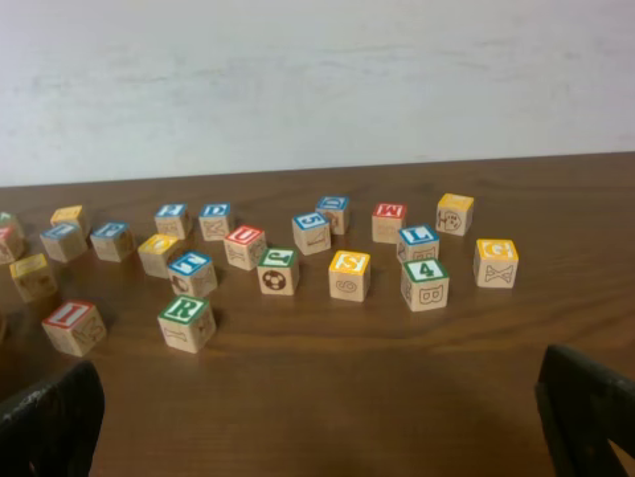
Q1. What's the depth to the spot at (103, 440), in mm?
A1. Looks like 272mm.

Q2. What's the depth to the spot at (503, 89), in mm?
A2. Looks like 552mm.

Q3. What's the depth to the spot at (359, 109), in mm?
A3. Looks like 574mm.

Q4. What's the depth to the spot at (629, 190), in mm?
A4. Looks like 495mm.

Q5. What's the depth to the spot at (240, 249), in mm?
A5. Looks like 409mm.

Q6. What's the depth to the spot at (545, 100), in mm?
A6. Looks like 557mm.

